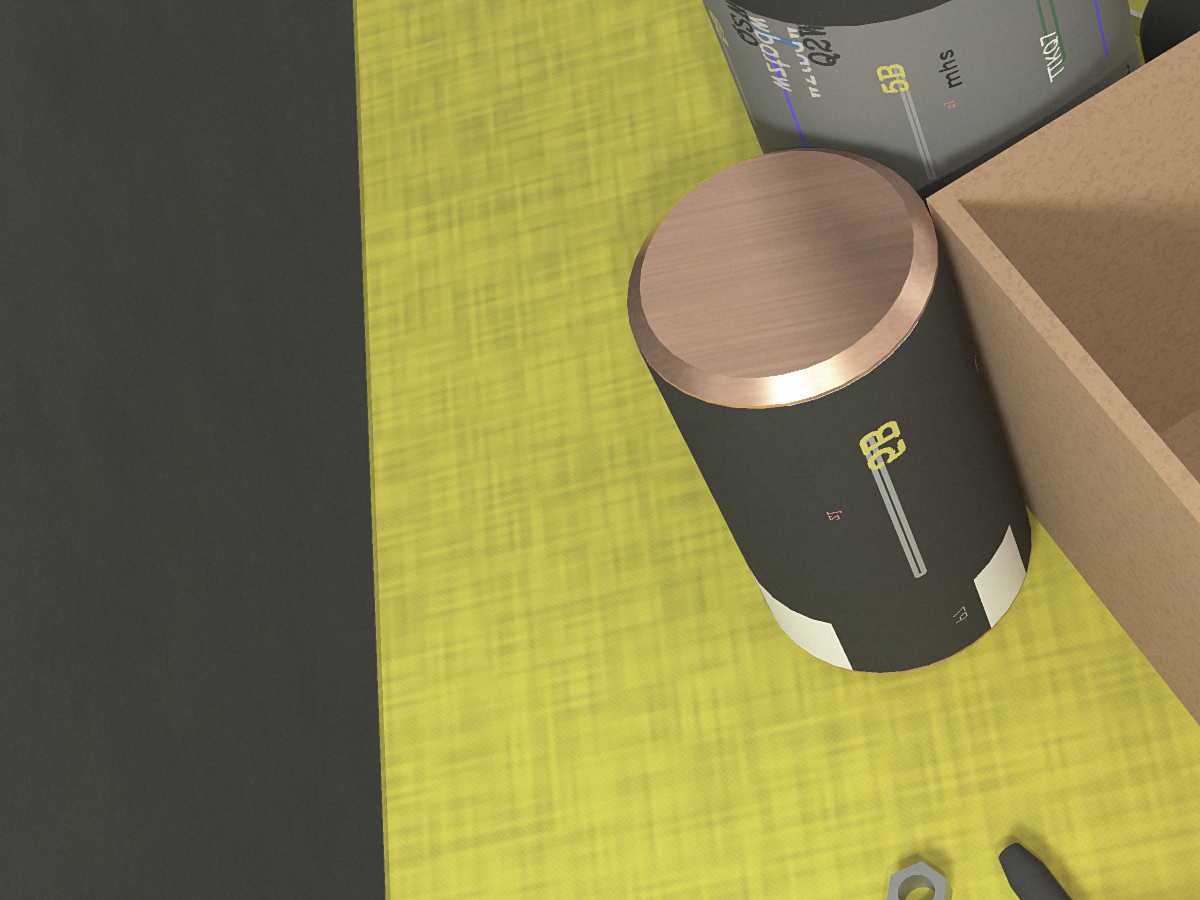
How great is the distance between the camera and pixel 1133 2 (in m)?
0.701

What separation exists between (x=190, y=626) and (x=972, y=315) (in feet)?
1.621

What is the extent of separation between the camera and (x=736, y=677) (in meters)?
0.623

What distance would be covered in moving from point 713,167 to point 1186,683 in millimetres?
220

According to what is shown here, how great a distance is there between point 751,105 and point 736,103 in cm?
16.0

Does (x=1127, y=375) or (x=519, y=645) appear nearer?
(x=1127, y=375)

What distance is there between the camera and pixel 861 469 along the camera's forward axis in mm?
537

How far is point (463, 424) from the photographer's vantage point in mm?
691

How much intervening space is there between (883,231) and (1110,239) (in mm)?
62

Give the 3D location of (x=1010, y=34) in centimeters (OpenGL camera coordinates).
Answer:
(8.3, 8.4, -52.3)

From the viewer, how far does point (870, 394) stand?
20.44 inches

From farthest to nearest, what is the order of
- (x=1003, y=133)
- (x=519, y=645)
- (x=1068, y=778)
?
1. (x=519, y=645)
2. (x=1068, y=778)
3. (x=1003, y=133)

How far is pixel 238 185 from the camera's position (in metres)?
1.164

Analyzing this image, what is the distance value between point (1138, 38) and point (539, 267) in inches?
6.82

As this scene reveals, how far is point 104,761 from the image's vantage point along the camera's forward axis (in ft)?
2.861

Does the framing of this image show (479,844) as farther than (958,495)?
Yes

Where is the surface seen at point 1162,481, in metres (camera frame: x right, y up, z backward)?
(0.104, -0.006, -0.478)

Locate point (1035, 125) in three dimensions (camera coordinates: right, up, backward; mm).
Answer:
(92, 69, -546)

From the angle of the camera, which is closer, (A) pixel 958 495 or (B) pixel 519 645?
(A) pixel 958 495

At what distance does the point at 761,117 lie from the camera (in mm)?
565

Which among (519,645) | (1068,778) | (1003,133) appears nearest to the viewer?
(1003,133)

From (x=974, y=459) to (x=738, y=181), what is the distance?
0.080 metres

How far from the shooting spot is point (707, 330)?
0.526 m
